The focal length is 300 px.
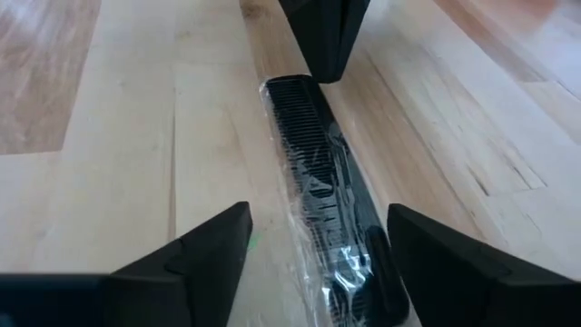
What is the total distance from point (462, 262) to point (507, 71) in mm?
205

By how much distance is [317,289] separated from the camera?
104 mm

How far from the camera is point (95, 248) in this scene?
10.2cm

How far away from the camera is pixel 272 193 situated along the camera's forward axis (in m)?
0.124

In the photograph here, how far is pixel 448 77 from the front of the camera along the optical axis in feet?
0.632

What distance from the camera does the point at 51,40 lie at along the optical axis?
0.159 meters

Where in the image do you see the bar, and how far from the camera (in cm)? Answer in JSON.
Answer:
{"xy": [312, 155], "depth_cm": 13.8}

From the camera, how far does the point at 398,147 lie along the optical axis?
150 mm

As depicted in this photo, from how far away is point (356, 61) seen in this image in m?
0.188

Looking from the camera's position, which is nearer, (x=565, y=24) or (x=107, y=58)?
(x=107, y=58)

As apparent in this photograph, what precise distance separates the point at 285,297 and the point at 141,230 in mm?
58

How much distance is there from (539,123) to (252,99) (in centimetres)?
17.4

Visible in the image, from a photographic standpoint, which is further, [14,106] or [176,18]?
[176,18]

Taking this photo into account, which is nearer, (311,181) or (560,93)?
(311,181)

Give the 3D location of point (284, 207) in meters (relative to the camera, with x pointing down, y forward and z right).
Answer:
(0.018, 0.121, -0.003)

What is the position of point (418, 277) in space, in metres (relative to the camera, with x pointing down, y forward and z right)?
(0.032, 0.083, 0.036)

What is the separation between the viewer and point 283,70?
0.173 meters

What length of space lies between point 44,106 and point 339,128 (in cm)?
13.9
